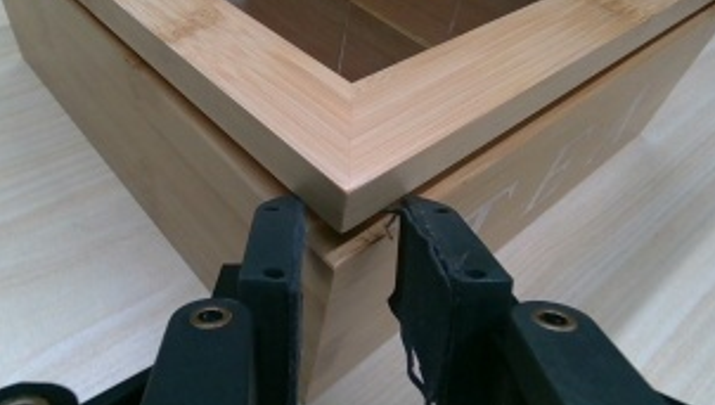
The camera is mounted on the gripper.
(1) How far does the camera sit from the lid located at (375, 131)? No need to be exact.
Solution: ~10 centimetres
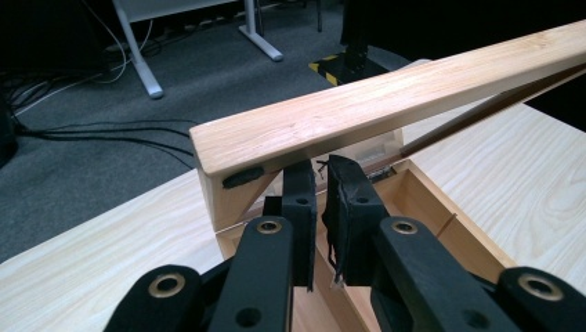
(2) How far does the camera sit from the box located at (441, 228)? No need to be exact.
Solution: ~31 centimetres
